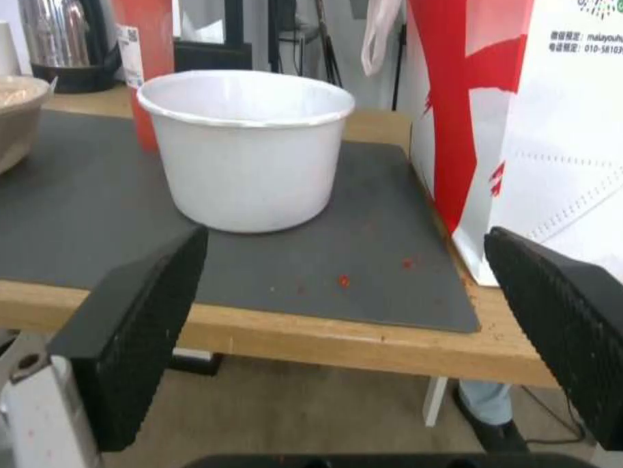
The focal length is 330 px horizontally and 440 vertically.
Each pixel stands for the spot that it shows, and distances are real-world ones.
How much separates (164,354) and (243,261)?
221 mm

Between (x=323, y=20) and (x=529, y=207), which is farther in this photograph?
(x=323, y=20)

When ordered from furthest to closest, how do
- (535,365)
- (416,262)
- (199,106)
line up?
(199,106) > (416,262) > (535,365)

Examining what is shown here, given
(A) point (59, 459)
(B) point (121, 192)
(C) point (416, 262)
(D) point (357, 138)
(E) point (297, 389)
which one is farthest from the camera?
(E) point (297, 389)

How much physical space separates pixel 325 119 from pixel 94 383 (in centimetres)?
26.9

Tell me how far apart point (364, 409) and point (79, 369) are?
1.28 meters

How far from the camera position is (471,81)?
28.3 cm

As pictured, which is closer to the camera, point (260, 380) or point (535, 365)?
point (535, 365)

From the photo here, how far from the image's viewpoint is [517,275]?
10.2 centimetres

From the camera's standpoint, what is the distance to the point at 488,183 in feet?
0.93

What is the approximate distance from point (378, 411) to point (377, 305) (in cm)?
106.6

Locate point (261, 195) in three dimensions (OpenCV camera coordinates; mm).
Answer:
(-48, -28, 317)

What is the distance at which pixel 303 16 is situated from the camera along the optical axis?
2722mm

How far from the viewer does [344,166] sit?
51.8cm

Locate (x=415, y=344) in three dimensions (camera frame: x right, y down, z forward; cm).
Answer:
(7.8, 6.2, 24.4)

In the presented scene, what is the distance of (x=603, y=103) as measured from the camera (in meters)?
0.25

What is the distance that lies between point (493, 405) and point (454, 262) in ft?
3.23

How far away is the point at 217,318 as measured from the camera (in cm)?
25.5

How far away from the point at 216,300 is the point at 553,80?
29.4 centimetres

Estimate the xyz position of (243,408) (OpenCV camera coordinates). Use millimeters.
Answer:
(-241, 468, 1181)

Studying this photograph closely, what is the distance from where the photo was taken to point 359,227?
0.37m

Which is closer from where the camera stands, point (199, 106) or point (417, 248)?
point (417, 248)

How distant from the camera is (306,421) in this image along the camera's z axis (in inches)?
46.00
